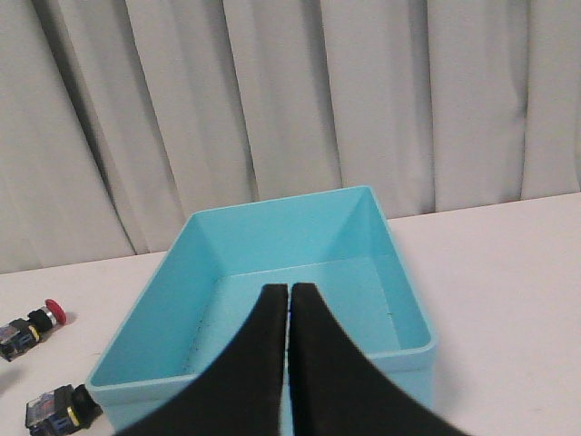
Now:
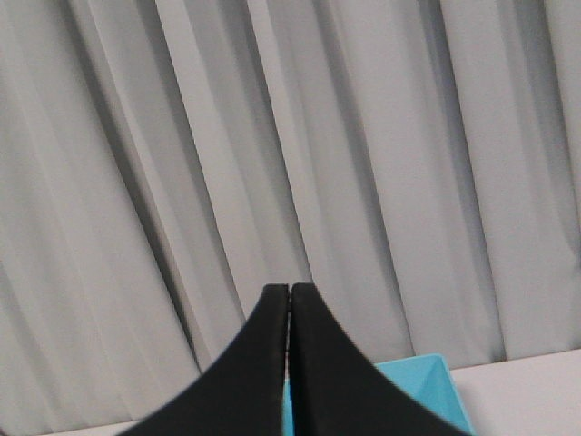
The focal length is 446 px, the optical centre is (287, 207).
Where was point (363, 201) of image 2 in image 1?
[305, 18]
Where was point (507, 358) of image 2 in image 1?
[436, 208]
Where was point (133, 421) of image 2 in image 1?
[43, 266]
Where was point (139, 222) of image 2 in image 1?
[41, 29]
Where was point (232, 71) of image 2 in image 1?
out of view
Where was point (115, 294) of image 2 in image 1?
[15, 116]
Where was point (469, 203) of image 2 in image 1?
[420, 32]
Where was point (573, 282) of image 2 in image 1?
[513, 129]
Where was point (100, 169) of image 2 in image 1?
out of view
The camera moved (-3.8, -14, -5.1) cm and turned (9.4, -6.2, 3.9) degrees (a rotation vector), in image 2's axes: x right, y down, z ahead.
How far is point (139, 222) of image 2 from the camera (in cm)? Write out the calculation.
In image 1: (41, 29)
Lens distortion: small
Corrected for the turn = (41, 29) rotated by (-9.4, 6.2, -3.9) degrees = (102, 130)
Disparity in y = 130 - 222 = -92 px
Pixels from centre = 130 - 207 = -77 px
Depth = (focal length * move down - pixels from centre * move ahead) / disparity = (446 * (-14) - (-77) * (-5.1)) / (-92) = (-6244 - 392.7) / (-92) = -6636.7 / (-92) = 72.1 cm
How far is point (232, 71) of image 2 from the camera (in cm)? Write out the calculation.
In image 1: out of view, so can't triangulate
Depth: about 62.6 cm
